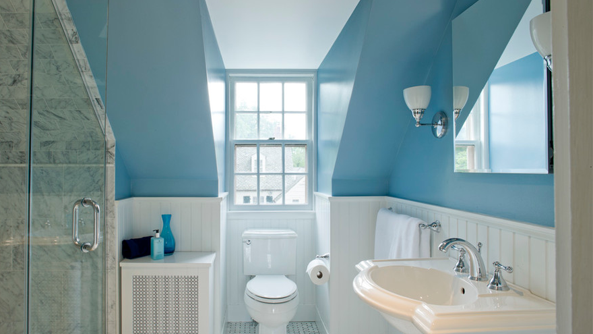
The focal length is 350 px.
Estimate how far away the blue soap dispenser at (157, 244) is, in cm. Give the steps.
Edge pixels: (157, 229), (157, 260)
Physical size ≈ 19.8 cm
Apparent size = 260 - 229 = 31 px
Distance = focal length * physical size / apparent size = 350 * 19.8 / 31 = 223.5 cm
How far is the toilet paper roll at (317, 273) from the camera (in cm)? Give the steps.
Edge pixels: (317, 258), (317, 285)
Physical size ≈ 18.1 cm
Apparent size = 285 - 258 = 27 px
Distance = focal length * physical size / apparent size = 350 * 18.1 / 27 = 234.6 cm
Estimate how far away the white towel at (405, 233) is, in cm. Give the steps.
Edge pixels: (375, 233), (430, 233)
Physical size ≈ 31.4 cm
Apparent size = 430 - 375 = 55 px
Distance = focal length * physical size / apparent size = 350 * 31.4 / 55 = 199.8 cm
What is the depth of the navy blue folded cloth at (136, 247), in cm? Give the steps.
Edge pixels: (121, 250), (151, 246)
Physical size ≈ 19.2 cm
Apparent size = sqrt((151 - 121)^2 + (250 - 246)^2) = 30 px
Distance = focal length * physical size / apparent size = 350 * 19.2 / 30 = 224.0 cm
